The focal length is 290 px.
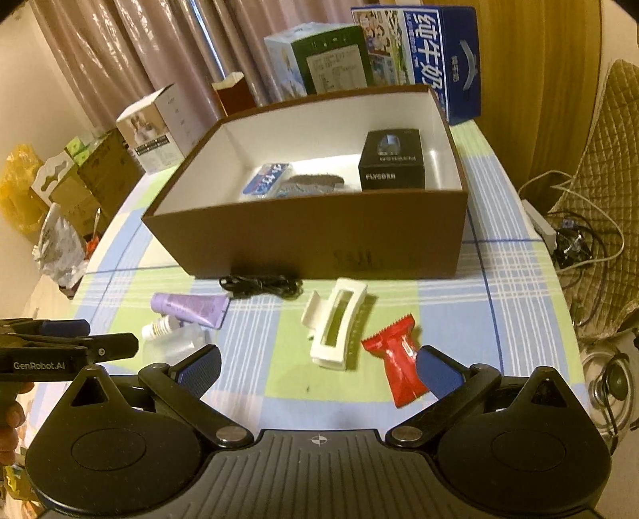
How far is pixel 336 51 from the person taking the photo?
36.2cm

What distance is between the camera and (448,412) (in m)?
0.063

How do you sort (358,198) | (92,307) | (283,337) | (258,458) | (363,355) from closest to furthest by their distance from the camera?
(258,458) → (358,198) → (363,355) → (283,337) → (92,307)

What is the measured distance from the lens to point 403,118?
36.0 cm

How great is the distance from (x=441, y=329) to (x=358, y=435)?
8.54 inches

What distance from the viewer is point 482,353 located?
224mm

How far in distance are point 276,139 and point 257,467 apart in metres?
0.458

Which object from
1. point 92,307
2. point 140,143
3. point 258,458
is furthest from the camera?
point 140,143

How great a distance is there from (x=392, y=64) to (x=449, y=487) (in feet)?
2.000

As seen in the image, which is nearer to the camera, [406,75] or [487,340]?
[487,340]

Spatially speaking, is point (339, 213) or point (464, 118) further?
point (464, 118)

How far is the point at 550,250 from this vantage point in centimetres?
51.7

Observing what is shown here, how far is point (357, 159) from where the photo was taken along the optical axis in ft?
1.379

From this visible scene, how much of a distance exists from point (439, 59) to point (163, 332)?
0.537 m

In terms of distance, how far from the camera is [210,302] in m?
0.327

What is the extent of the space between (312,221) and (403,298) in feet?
0.372

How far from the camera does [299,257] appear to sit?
0.943ft

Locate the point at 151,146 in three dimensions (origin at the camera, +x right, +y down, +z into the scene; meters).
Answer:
(-0.376, -0.288, 0.547)

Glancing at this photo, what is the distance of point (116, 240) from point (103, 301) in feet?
0.500

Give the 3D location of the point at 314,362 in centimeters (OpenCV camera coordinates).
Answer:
(-0.4, 7.6, 25.2)

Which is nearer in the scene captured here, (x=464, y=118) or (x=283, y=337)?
(x=283, y=337)

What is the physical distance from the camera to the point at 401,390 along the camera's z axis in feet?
0.706

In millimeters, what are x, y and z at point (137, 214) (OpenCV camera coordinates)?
(-372, -123, 519)
